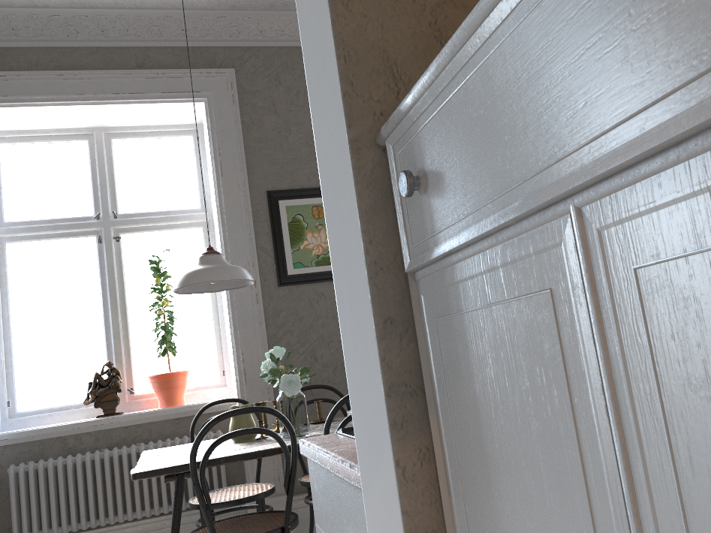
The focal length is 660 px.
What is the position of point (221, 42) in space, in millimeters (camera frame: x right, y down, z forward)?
(-870, -1452, 4325)

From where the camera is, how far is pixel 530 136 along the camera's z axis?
0.47 meters

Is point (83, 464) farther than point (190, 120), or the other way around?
point (190, 120)

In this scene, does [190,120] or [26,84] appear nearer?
[26,84]

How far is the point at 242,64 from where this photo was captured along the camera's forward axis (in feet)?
14.3

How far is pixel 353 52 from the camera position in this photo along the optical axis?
809 mm

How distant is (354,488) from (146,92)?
11.6 ft

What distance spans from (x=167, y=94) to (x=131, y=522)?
2.57 m

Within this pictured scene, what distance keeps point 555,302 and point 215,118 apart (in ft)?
13.1

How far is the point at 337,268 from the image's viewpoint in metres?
0.91

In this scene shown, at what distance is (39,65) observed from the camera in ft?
13.2

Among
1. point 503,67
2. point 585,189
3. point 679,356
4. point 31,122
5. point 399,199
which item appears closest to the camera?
point 679,356

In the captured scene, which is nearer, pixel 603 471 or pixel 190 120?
pixel 603 471

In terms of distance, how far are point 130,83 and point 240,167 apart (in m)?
0.83

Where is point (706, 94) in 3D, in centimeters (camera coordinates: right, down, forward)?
(17, -8, 31)

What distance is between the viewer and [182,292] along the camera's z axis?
3.21m

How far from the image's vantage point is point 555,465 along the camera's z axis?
497 millimetres

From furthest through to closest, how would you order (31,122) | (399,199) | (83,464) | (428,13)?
(31,122) → (83,464) → (428,13) → (399,199)

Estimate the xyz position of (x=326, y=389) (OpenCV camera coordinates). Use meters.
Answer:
(-0.17, 0.73, 3.97)

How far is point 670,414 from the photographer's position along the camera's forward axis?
37 cm

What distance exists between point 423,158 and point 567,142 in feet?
0.84

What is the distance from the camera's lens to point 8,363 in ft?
13.4

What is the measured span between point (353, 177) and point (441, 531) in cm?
41
